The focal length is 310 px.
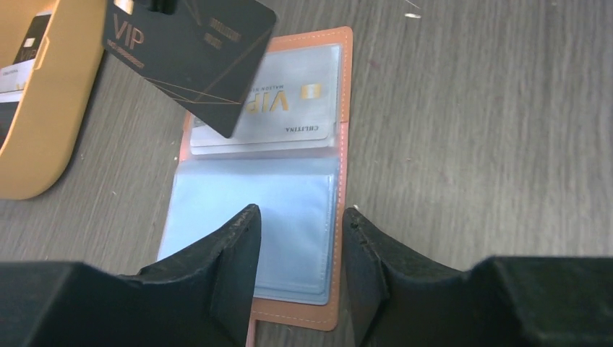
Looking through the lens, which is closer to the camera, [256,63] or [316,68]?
[256,63]

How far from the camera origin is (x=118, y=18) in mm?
139

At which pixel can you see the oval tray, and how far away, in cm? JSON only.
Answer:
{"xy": [43, 130], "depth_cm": 20.5}

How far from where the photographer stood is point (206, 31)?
11.9 cm

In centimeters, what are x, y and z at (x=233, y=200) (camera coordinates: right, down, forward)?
(-3.9, 1.3, 16.8)

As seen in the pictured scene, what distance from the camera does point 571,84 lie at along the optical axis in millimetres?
138

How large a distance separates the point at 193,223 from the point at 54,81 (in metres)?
0.15

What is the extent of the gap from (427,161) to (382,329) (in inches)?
3.87

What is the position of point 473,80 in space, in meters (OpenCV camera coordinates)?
(0.082, -0.047, 0.152)

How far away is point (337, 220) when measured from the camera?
0.496 feet

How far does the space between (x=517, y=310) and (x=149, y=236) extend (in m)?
0.20

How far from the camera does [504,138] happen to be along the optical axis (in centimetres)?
14.1

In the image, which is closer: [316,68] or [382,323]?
[382,323]

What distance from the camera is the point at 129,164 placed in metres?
0.21

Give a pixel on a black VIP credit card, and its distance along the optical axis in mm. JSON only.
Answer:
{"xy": [192, 50], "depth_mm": 125}

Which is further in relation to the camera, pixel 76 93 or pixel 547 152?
pixel 76 93

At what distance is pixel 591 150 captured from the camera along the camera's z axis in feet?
0.42

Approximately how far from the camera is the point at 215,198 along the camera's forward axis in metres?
0.17

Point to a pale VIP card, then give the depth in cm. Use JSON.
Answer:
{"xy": [289, 108], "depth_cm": 16.9}

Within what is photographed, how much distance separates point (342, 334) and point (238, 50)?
0.419 feet
